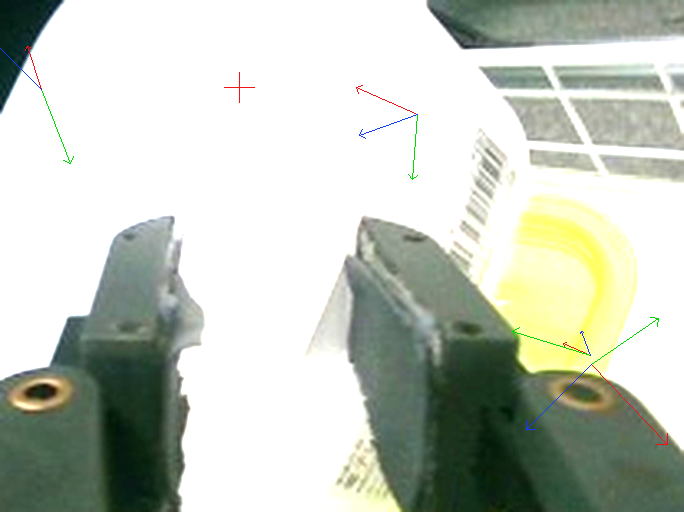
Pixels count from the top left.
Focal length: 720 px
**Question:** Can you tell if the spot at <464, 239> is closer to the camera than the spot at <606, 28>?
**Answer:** Yep

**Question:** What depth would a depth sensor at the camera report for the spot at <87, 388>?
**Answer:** 67 millimeters

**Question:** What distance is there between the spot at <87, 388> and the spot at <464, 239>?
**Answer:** 93 millimeters

